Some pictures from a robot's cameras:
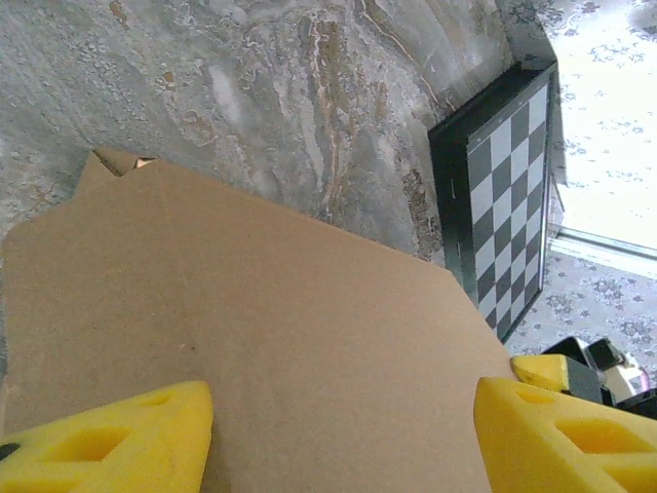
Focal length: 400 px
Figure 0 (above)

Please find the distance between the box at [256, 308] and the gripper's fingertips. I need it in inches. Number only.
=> 1.8
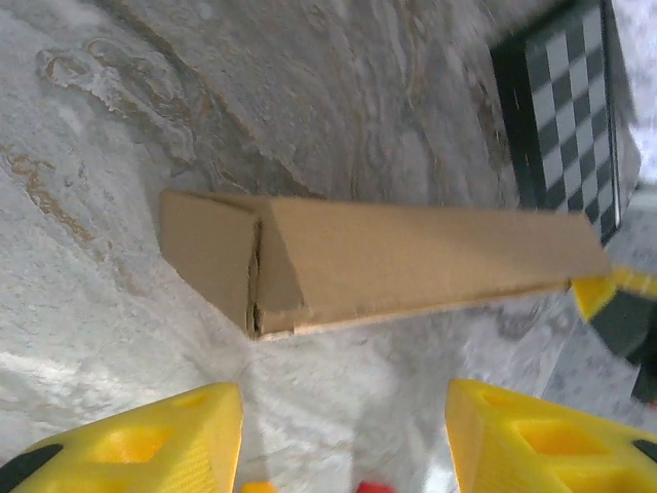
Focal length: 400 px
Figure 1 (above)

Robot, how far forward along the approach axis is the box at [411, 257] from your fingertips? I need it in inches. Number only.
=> 3.9
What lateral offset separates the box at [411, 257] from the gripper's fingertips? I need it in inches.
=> 1.3 to the right
